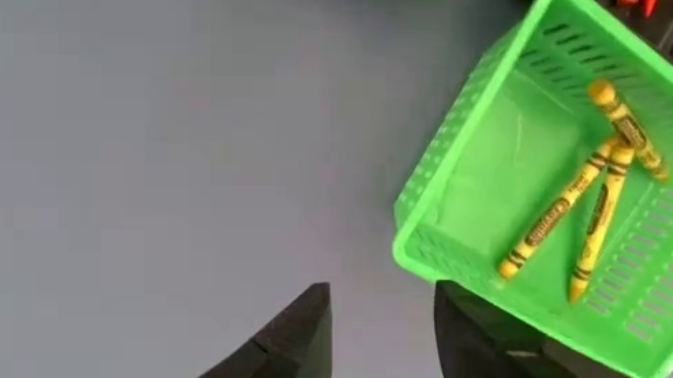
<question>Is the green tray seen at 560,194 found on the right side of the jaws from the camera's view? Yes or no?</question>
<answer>yes</answer>
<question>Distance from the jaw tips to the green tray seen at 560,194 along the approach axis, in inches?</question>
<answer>That'd be 4.6 in.</answer>
